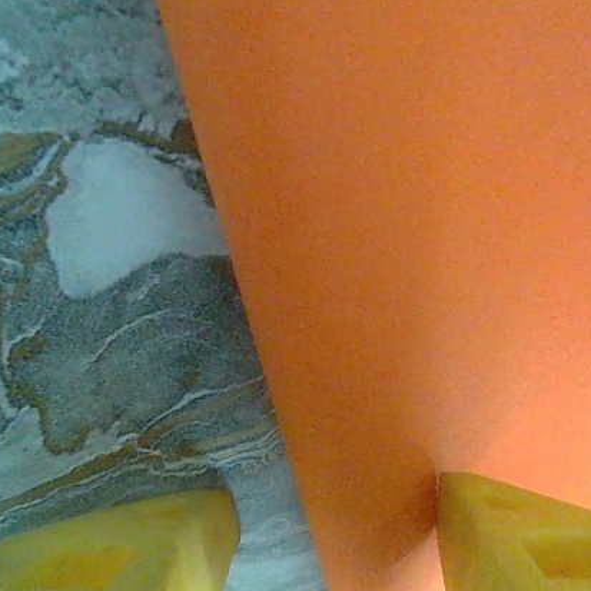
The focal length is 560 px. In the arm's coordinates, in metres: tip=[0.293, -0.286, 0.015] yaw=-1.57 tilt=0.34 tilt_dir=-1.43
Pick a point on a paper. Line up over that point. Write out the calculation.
Paper: pixel (465, 208)
Spot straight below the gripper: (323, 505)
Gap right in the image ≈ 0.020 m
Gap up in the image ≈ 0.049 m
Image right, in the arm's axes = (cos(yaw), sin(yaw)) = (cos(-1.57), sin(-1.57)) = (0.001, -1.000)
Image up, in the arm's axes = (-sin(yaw), cos(yaw)) = (1.000, 0.001)
Move = gap right × image right + gap up × image up = 0.020 × (0.001, -1.000) + 0.049 × (1.000, 0.001) = (0.049, -0.020) m
Goal = tip + move = (0.293, -0.286) + (0.049, -0.020) = (0.342, -0.306) m
Distance to move = √(0.049² + (-0.020)²) = 0.053 m
Lined up before the move (within 0.02 m)? 0.053 ≥ 0.02, so no
